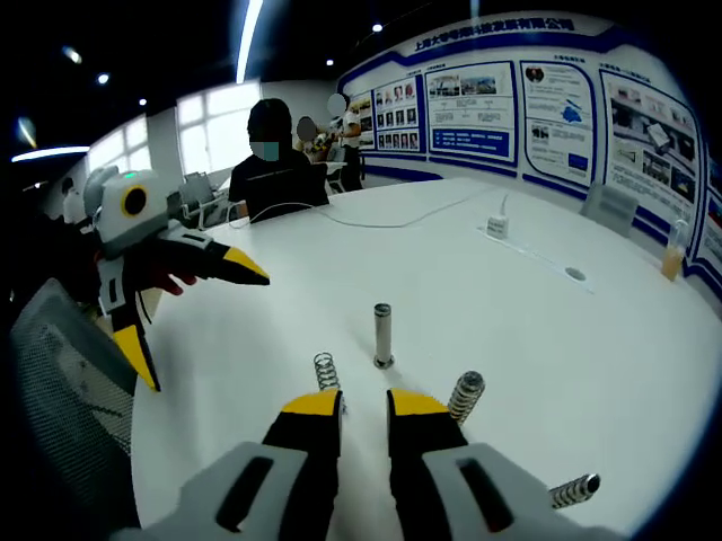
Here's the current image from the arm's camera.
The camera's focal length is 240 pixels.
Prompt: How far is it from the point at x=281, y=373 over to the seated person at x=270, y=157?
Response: 862 mm

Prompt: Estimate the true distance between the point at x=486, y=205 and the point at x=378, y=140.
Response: 3409 mm

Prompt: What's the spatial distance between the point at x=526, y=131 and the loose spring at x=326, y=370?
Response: 2333 mm

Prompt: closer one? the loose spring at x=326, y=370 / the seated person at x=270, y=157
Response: The loose spring

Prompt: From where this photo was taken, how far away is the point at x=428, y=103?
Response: 2196 mm

